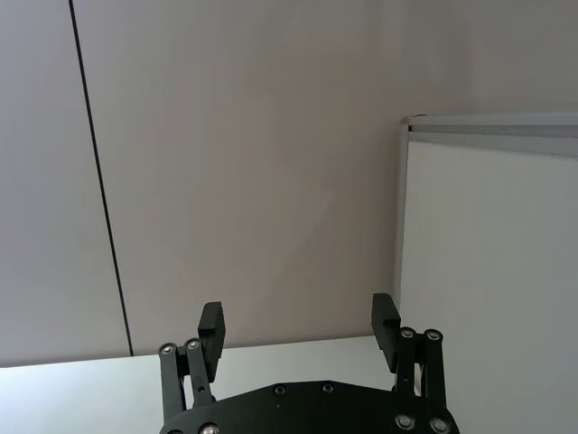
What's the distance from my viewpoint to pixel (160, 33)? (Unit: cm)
That's 45.2 cm.
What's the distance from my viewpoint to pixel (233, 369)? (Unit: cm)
That's 53.1 cm.
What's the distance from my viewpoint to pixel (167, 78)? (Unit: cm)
That's 46.7 cm.
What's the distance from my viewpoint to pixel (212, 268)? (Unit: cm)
That's 54.7 cm.
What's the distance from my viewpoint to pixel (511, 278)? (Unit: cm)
That's 29.8 cm.
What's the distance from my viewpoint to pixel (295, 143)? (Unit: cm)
That's 50.1 cm.
